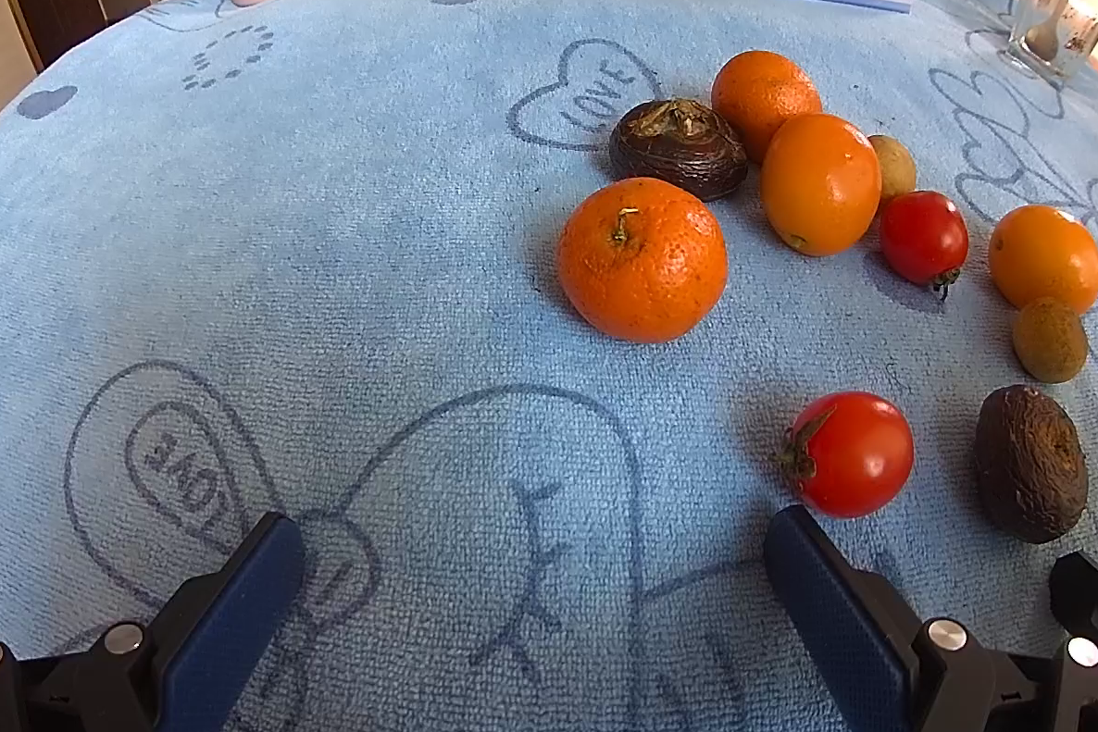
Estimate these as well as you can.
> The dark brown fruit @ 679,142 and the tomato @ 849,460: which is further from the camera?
That would be the dark brown fruit.
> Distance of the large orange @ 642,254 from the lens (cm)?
Close to 11.3 cm.
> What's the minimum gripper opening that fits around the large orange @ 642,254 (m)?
About 0.036 m across.
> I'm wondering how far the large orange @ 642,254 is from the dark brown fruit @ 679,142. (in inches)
Approximately 2.2 in.
